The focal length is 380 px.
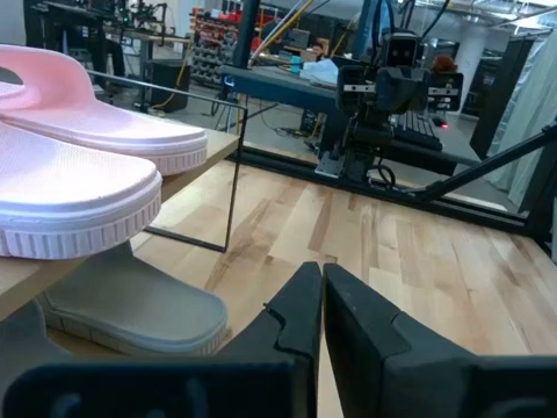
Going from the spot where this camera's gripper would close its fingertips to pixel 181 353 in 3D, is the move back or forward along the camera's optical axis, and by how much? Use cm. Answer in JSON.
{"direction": "forward", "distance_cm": 20.0}

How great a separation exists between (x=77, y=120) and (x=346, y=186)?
1.771ft

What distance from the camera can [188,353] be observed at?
0.31 m

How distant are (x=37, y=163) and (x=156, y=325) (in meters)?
0.17

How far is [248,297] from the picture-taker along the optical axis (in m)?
0.40

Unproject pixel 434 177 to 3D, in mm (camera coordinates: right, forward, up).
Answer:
(385, 917, 79)

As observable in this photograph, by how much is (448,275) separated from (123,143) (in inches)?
17.70

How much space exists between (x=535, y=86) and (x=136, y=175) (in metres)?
3.85

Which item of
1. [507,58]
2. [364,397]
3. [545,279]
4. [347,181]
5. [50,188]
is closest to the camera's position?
[364,397]

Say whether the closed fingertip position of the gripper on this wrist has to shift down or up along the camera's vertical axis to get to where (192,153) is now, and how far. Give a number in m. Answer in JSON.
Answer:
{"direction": "up", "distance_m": 0.059}

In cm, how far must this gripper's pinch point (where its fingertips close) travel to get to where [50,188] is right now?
13.0

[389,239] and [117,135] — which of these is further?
[389,239]

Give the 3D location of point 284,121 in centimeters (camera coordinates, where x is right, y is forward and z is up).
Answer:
(5.6, 317.6, 73.7)

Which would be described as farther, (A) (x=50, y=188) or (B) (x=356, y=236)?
(B) (x=356, y=236)

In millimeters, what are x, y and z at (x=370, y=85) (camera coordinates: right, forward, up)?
(141, 571, 189)

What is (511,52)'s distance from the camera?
10.528 ft

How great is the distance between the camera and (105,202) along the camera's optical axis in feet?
0.54

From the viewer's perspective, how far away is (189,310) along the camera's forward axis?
33.9 cm

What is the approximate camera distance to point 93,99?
311mm

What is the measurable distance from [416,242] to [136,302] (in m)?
0.43

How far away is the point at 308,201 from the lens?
648mm

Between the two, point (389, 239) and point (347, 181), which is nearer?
point (389, 239)

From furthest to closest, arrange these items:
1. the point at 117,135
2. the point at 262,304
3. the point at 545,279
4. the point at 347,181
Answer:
the point at 347,181 > the point at 545,279 > the point at 262,304 > the point at 117,135

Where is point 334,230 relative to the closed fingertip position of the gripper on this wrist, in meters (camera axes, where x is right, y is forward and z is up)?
(0.072, 0.457, -0.012)

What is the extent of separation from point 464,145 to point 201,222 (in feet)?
2.92

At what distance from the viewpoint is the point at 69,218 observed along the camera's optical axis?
15.5cm

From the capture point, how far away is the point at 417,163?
0.94 metres
